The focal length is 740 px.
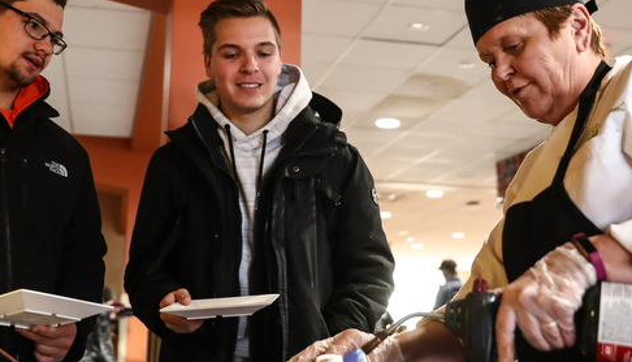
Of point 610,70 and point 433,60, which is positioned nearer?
point 610,70

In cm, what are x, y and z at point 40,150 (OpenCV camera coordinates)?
(-71, -8, 186)

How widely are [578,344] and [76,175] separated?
1.37 meters

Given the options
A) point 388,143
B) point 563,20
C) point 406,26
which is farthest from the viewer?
point 388,143

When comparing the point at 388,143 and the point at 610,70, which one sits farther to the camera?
the point at 388,143

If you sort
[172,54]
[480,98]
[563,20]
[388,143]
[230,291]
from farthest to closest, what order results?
[388,143] → [480,98] → [172,54] → [230,291] → [563,20]

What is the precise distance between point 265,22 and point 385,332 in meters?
1.03

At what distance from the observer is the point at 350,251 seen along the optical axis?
1.84 m

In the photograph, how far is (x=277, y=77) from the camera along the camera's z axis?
6.76 feet

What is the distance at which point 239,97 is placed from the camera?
1903 millimetres

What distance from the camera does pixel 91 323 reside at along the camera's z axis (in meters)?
1.82

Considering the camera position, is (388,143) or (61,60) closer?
(61,60)

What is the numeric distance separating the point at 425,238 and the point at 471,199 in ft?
14.8

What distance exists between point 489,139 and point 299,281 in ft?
21.3

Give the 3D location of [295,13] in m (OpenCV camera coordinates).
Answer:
(-0.09, -0.72, 3.19)

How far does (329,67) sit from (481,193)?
5501 millimetres

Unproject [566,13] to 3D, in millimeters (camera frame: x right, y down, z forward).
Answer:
(473, -317, 1423)

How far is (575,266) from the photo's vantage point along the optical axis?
3.23 feet

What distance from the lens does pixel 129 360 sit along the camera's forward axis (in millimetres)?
7975

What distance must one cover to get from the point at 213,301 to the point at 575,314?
27.0 inches

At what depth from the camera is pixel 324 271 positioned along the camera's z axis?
6.05 ft

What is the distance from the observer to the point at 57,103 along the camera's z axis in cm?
641

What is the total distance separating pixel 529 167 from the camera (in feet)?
4.95
